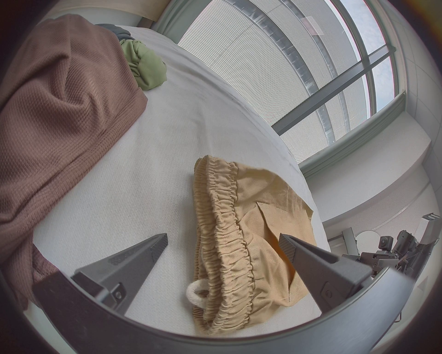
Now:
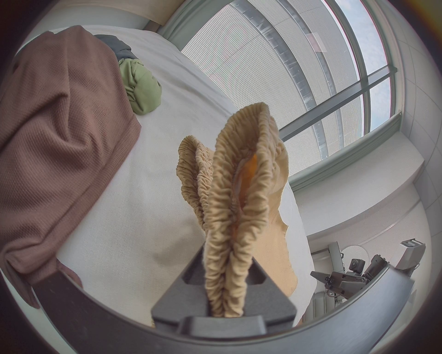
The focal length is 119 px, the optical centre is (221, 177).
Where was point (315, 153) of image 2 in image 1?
[321, 139]
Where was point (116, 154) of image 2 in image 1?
[118, 121]
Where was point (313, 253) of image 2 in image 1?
[329, 240]
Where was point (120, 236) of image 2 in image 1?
[123, 220]
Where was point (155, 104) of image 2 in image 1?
[161, 79]
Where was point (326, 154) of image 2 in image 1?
[333, 139]
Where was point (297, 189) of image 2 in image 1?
[308, 175]
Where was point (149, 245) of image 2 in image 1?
[164, 231]
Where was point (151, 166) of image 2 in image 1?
[161, 137]
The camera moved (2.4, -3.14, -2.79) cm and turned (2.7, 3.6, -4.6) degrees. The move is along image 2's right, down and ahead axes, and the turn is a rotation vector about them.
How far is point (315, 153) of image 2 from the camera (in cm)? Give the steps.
Same point in image 1: (321, 139)
Lens distortion: too large to triangulate
Depth by eye: about 140.2 cm
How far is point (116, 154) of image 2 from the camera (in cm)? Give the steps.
Same point in image 1: (118, 121)
Lens distortion: too large to triangulate
Depth by eye: about 11.1 cm
